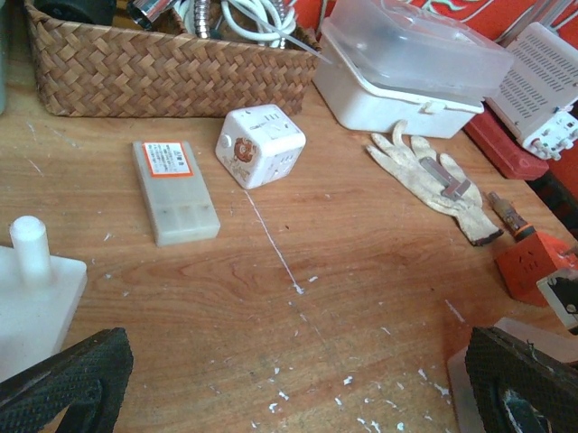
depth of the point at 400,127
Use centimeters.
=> 50.3 cm
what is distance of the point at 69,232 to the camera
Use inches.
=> 9.6 in
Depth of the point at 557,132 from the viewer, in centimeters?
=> 57.5 cm
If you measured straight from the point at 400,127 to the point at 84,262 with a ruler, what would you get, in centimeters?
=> 42.9 cm
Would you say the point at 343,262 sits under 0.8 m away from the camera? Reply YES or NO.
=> YES
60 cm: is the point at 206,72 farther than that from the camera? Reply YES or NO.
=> NO
